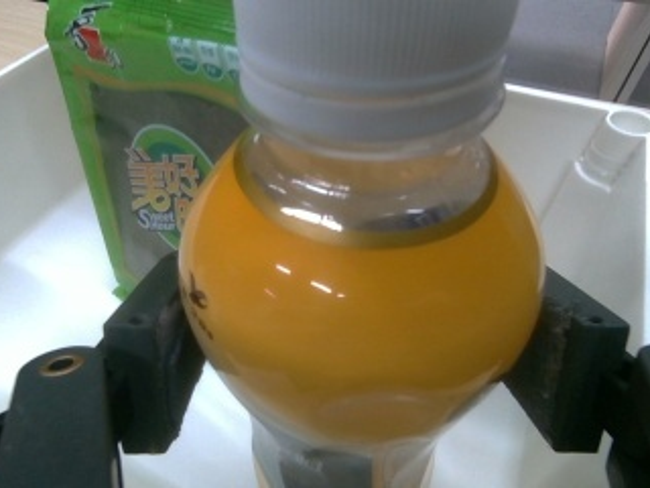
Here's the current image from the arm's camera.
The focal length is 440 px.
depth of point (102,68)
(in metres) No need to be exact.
0.14 metres.

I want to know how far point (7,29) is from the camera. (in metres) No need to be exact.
0.44 metres.

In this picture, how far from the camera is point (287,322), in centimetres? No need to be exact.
6 centimetres.

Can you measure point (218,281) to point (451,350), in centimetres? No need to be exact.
3 centimetres.

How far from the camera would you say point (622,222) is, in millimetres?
162 millimetres.

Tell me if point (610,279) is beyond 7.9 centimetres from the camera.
Yes.

